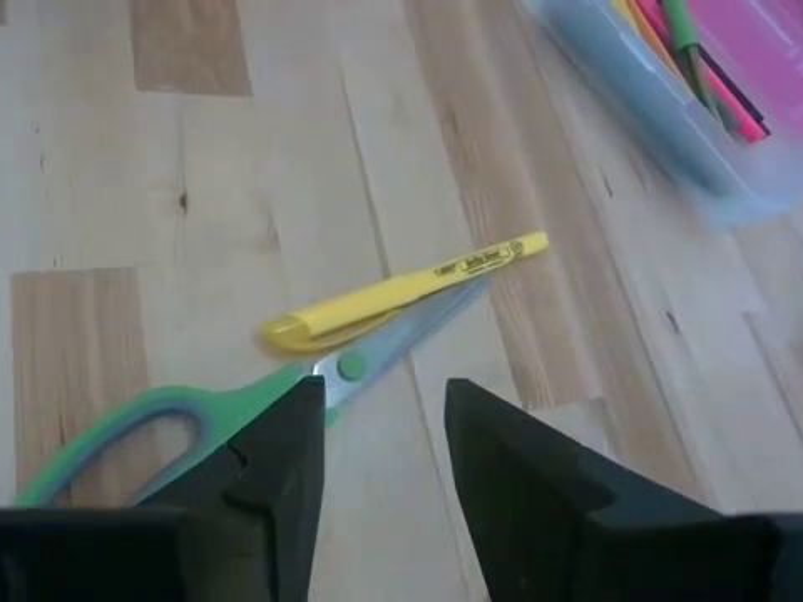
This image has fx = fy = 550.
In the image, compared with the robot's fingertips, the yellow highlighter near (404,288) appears higher.
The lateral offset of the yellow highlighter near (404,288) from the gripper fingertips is 0.016 m right.
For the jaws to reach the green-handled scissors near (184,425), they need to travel 0.058 m left, 0.040 m down and 0.052 m forward.
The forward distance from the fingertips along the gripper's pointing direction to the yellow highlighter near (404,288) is 0.104 m.
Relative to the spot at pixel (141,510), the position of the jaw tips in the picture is higher.
